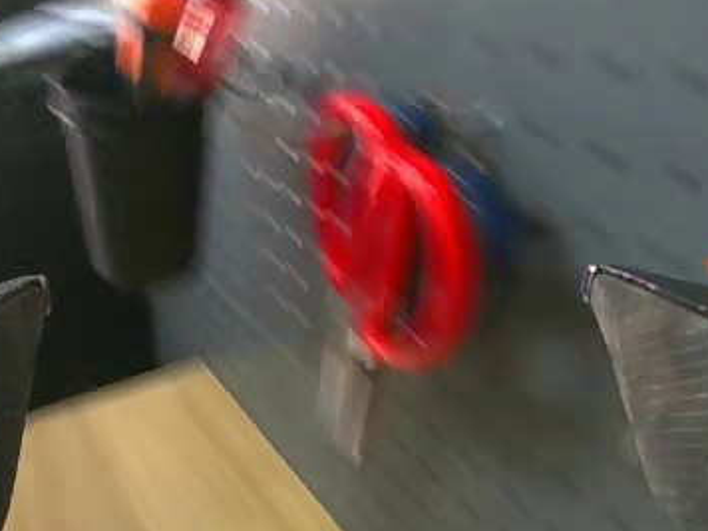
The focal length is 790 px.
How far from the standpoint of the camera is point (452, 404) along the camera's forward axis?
0.32 meters

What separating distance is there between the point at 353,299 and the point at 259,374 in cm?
22.8

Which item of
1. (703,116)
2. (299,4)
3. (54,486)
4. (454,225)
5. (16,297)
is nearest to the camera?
(16,297)

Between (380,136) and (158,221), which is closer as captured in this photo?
(380,136)

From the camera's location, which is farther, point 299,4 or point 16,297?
point 299,4

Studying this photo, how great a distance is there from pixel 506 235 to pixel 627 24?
0.258 feet

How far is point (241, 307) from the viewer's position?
50.3 centimetres

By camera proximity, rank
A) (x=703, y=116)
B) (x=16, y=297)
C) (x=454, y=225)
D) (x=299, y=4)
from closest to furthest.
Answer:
(x=16, y=297), (x=703, y=116), (x=454, y=225), (x=299, y=4)

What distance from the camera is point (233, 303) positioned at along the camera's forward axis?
513 millimetres

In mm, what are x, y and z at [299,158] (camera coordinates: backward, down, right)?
(-375, -52, -27)

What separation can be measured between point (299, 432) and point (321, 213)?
0.620ft

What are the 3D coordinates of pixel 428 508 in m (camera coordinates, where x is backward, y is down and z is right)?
(-0.361, 0.108, 0.032)

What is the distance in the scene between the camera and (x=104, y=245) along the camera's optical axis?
385mm

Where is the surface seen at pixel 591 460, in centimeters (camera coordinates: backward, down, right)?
(-26.2, 6.1, 7.4)

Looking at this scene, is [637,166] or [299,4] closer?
[637,166]

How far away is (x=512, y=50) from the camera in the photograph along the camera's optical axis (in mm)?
239

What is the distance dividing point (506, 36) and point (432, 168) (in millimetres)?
45

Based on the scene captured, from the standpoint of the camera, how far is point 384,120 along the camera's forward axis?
270 millimetres

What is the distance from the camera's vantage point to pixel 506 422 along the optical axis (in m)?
0.29

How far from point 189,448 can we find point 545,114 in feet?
1.22

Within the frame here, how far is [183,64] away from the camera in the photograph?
1.097ft

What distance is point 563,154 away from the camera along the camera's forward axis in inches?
9.19

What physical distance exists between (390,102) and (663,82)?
0.12 meters
